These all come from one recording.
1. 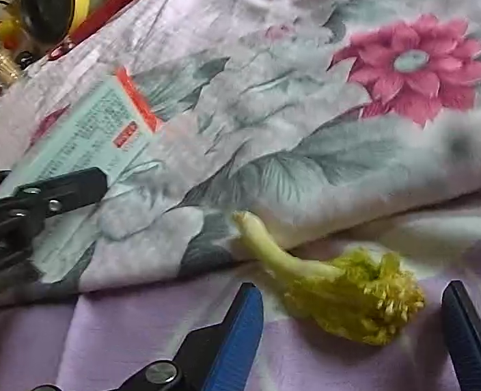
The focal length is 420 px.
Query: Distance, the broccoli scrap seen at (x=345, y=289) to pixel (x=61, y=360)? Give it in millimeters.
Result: 139
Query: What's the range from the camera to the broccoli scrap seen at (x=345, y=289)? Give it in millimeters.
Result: 120
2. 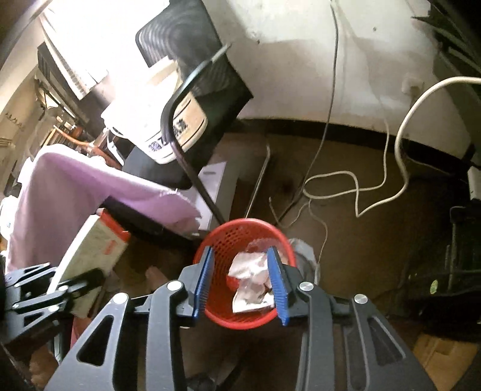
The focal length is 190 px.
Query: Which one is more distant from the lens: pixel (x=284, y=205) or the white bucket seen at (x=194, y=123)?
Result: pixel (x=284, y=205)
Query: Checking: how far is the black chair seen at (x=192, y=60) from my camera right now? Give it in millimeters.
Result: 510
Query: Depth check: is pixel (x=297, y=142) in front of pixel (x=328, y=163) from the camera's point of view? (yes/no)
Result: No
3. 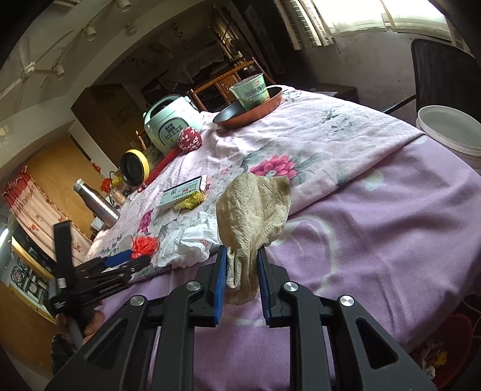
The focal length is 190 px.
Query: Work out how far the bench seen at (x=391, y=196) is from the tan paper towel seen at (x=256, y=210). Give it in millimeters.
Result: 147
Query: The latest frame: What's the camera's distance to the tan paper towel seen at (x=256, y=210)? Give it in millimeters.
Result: 128
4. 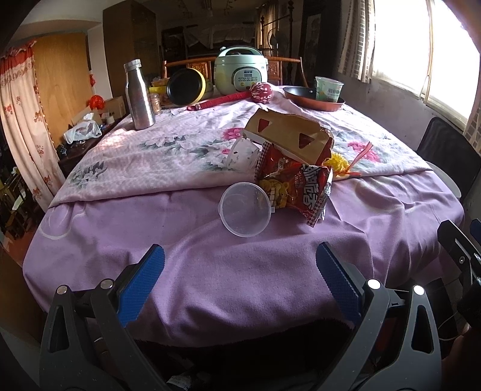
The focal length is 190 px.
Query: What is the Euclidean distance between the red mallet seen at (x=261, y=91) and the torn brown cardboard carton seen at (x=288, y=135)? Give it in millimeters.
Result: 424
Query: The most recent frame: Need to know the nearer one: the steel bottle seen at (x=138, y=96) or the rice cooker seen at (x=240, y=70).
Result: steel bottle
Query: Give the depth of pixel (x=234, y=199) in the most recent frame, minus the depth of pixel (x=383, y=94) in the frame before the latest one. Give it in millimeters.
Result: -566
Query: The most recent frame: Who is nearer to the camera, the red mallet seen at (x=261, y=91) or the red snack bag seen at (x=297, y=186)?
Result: red snack bag
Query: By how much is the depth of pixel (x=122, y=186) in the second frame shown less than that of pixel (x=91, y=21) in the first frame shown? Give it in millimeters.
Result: 309
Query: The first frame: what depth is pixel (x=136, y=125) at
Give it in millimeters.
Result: 233
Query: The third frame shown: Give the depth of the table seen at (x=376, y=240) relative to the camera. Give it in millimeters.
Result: 128
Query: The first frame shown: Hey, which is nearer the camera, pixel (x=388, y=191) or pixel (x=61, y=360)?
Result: pixel (x=388, y=191)
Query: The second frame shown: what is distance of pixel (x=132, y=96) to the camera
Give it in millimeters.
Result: 318
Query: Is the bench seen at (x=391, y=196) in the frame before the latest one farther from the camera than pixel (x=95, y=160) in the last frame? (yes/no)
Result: No
